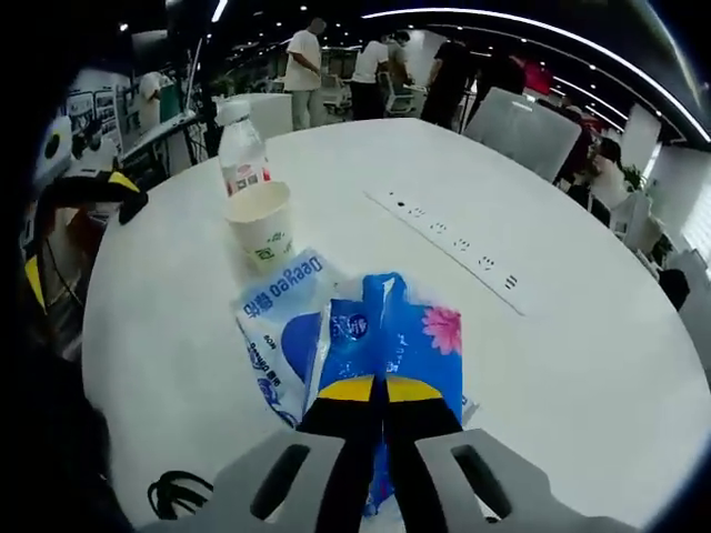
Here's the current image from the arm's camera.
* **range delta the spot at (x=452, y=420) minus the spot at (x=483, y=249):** -24.3 centimeters
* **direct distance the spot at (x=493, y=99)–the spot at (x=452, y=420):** 114.2 centimeters
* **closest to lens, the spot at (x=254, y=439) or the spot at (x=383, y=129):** the spot at (x=254, y=439)
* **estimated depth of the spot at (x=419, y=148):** 58.2 centimeters
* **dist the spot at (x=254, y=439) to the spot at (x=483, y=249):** 35.8 centimeters
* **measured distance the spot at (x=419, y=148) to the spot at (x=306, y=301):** 55.3 centimeters
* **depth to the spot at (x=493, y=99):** 72.3 centimeters
